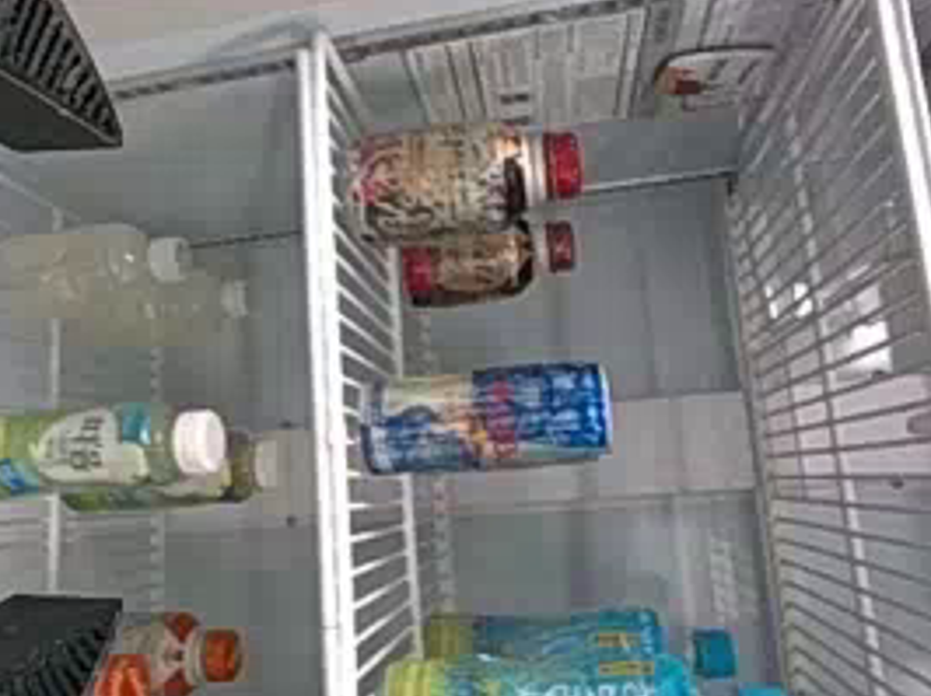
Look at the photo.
object width the can @ (488, 417) (centimeters) ... 5.0
physical length of the can @ (488, 417) (centimeters) ... 13.2
range to the can @ (488, 417) (centimeters) ... 39.7
